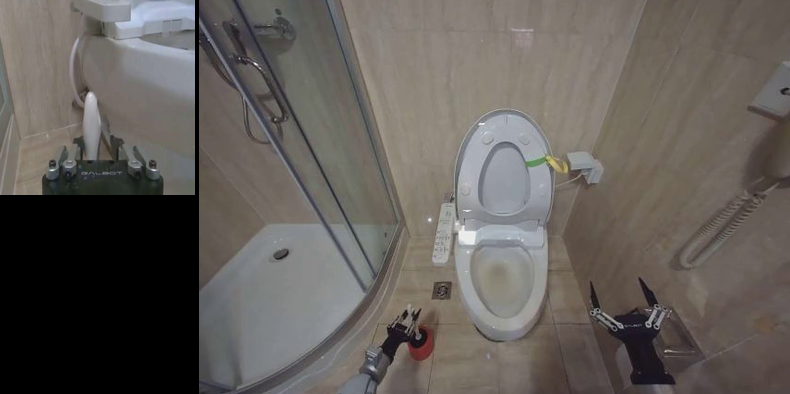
> i need the depth for pixel (x=13, y=71)
Looks like 23.9 inches.
> Which is farther from the spot the photo was taken from, pixel (x=21, y=78) or pixel (x=173, y=70)?
Pixel (x=21, y=78), it's more distant.
> Find the distance between pixel (x=49, y=33) and the camera.
Estimated at 24.9 inches.
> If you measured straight from pixel (x=71, y=114) to pixel (x=5, y=5) with a ruler, what would you get?
Roughly 18.0 inches.
